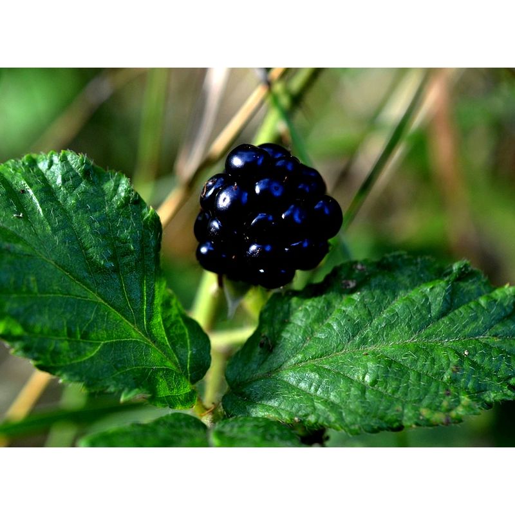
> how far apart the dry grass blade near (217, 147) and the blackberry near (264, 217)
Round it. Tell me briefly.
Straight line: 4 cm.
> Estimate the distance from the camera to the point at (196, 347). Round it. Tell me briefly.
It's roughly 10 cm from the lens.
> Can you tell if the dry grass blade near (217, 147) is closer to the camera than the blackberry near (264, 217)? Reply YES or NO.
NO
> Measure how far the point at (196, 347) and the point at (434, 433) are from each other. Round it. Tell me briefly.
Roughly 7 cm.
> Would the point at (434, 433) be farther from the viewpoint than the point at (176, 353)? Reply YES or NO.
YES
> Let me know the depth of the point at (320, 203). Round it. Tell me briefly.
Close to 10 cm.
